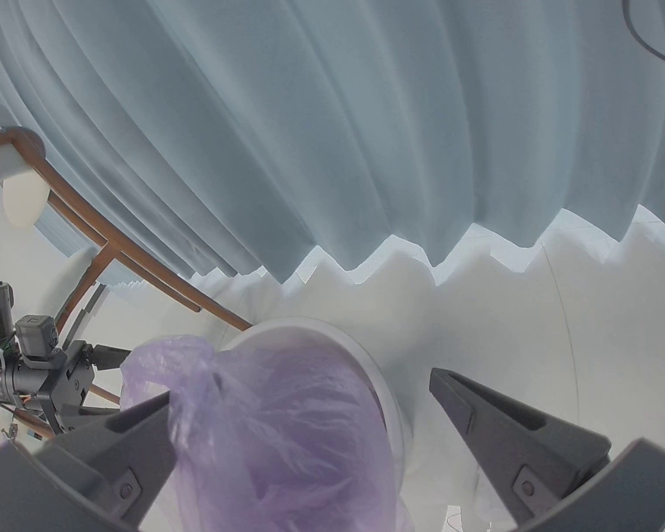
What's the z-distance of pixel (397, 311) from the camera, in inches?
In camera coordinates, pixel (397, 311) has a depth of 16.7 inches.

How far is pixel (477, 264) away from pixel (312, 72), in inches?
Pixel (477, 264) and pixel (312, 72) are 18.0 inches apart.

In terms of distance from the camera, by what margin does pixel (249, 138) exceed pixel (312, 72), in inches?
Pixel (249, 138) is more remote from the camera than pixel (312, 72) by 5.1 inches.

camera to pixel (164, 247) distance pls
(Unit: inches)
From the lens, pixel (164, 247) is about 28.3 inches away.

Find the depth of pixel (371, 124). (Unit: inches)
Seen from the camera, pixel (371, 124) lies at a depth of 12.2 inches.

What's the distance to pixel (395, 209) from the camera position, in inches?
Measured from the camera, pixel (395, 209) is 17.9 inches away.

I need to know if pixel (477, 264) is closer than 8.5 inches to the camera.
No

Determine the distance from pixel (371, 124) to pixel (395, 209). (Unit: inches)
Pixel (371, 124) and pixel (395, 209) sit about 7.4 inches from each other.

